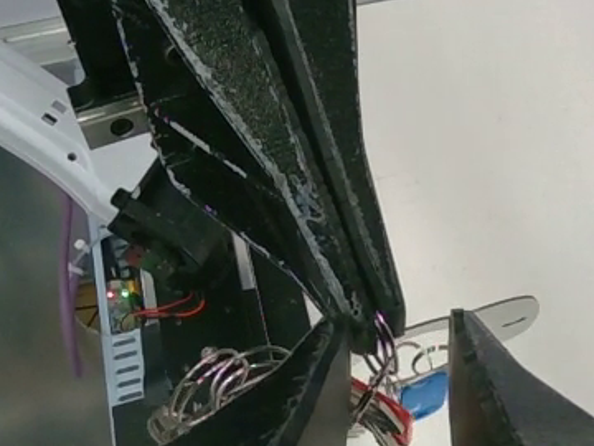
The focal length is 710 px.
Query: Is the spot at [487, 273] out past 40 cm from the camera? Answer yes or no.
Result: Yes.
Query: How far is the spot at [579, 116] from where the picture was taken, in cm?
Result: Approx. 65.2 cm.
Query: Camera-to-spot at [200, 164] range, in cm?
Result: Approx. 19.2 cm.
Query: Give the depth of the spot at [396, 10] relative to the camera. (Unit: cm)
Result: Approx. 73.4 cm.
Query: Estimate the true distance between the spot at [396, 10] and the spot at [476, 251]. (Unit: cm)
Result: Approx. 28.4 cm.
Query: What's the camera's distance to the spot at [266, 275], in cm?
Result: Approx. 61.4 cm.
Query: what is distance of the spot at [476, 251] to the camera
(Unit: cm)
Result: Approx. 59.8 cm.
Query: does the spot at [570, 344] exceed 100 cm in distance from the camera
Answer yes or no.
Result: No.
